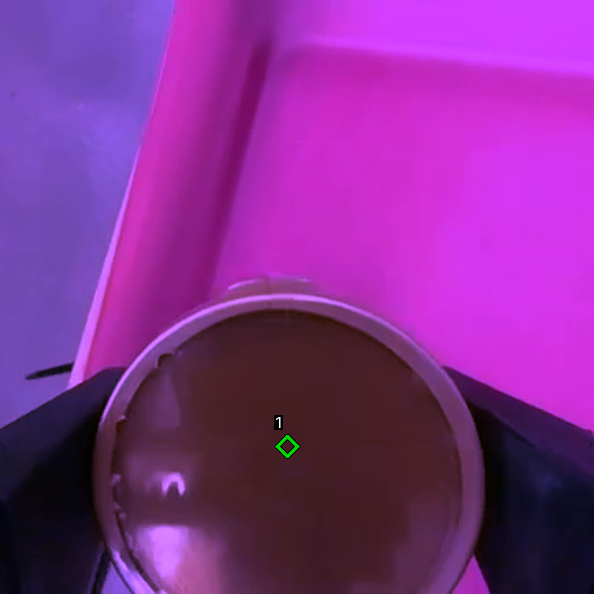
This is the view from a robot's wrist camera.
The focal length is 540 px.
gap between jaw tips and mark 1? Mark 1 sits 1 inch from the gripper's fingertips.
